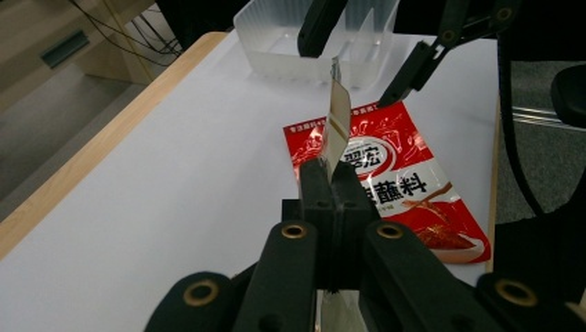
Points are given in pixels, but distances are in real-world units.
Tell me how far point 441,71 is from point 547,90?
3.711 ft

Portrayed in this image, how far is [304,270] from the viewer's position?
6.0cm

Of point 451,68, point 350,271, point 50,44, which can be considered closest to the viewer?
point 350,271

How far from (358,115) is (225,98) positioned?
0.219 metres

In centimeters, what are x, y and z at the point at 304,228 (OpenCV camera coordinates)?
(0.3, 1.6, 7.5)

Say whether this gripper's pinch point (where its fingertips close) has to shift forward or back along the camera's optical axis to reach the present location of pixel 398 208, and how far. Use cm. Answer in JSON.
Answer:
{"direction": "forward", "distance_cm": 19.2}

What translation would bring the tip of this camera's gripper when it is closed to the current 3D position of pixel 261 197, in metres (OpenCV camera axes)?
(-0.047, 0.029, 0.240)

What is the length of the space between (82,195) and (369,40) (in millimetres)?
483

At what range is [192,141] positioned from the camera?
433 mm

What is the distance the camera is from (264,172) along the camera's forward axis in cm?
37.7

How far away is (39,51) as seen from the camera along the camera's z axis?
118.0 cm

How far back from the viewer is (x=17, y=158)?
144.2 cm

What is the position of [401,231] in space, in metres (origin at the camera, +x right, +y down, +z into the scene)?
(0.026, 0.016, 0.073)

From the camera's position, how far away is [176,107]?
0.491 meters

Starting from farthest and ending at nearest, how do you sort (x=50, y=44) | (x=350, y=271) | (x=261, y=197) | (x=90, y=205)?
(x=50, y=44) → (x=90, y=205) → (x=261, y=197) → (x=350, y=271)

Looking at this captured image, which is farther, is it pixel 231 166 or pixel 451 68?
pixel 451 68

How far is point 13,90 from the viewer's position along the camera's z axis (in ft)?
3.724

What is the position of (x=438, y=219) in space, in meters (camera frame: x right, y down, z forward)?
(0.135, 0.049, 0.279)

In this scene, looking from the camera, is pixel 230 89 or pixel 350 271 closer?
pixel 350 271

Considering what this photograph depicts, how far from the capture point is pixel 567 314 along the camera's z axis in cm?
5.1

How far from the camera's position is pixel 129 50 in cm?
151.3

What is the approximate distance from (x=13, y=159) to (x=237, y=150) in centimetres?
164.5

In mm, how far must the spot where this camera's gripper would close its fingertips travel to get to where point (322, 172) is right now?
5

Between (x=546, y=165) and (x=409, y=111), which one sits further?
(x=546, y=165)

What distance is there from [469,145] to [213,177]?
314 millimetres

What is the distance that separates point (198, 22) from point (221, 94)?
112.1cm

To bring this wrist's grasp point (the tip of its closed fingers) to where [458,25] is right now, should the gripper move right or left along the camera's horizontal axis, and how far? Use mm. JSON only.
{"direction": "right", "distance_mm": 72}
